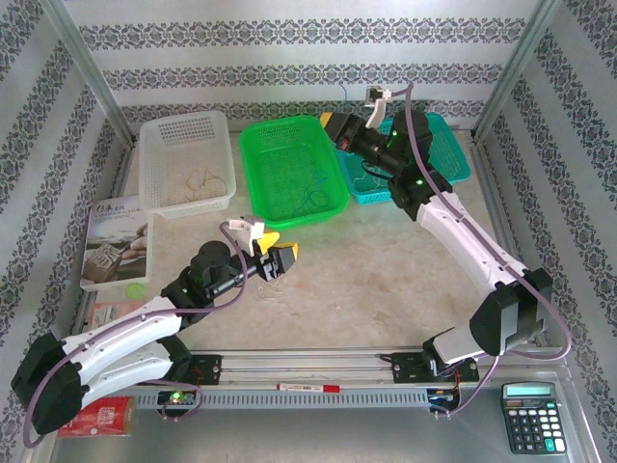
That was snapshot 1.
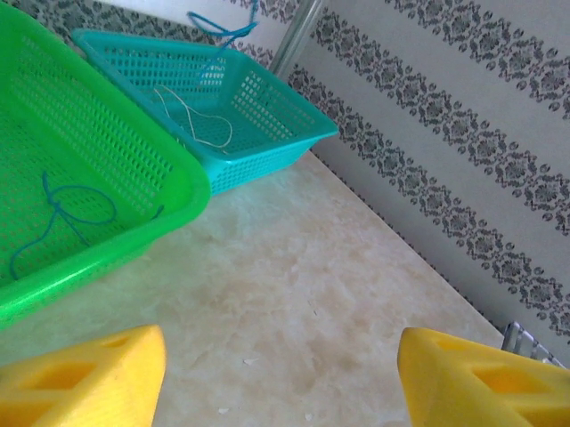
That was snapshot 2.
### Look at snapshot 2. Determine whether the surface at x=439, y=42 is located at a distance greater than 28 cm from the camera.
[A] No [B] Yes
B

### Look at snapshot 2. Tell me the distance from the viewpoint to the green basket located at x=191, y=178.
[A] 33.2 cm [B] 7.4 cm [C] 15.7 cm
A

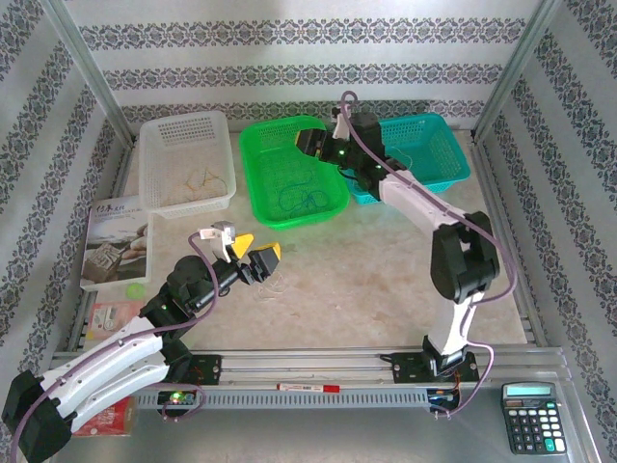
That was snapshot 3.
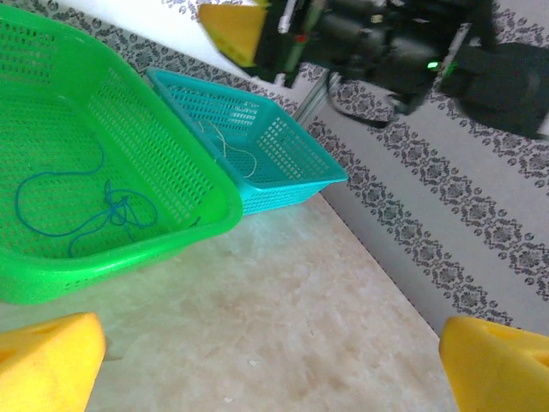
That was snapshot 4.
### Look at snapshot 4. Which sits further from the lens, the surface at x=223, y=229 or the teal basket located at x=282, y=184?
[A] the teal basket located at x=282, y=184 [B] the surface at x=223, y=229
A

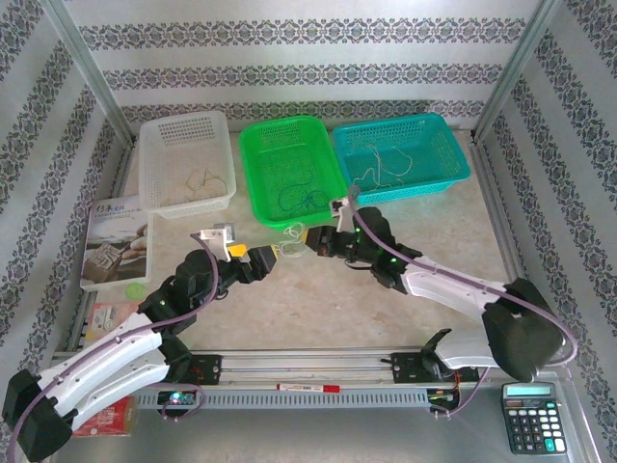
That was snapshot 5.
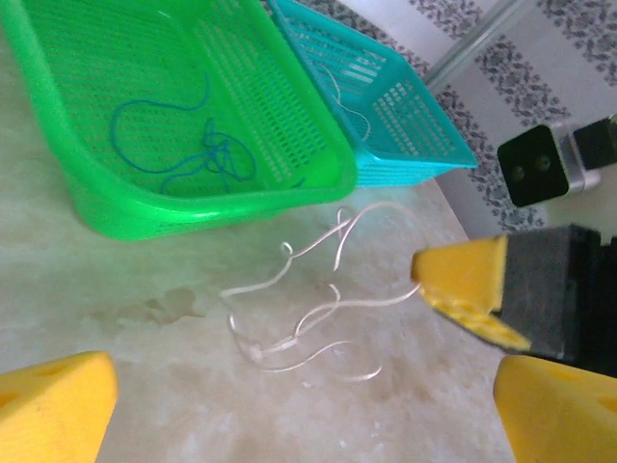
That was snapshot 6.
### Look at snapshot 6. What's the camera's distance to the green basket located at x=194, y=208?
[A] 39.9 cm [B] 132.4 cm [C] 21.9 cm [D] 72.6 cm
C

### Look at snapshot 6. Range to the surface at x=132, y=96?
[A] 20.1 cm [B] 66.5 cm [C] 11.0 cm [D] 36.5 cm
D

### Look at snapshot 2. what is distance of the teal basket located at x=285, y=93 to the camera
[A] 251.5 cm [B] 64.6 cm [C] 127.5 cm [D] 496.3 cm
B

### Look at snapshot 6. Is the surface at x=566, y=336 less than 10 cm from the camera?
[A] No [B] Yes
A

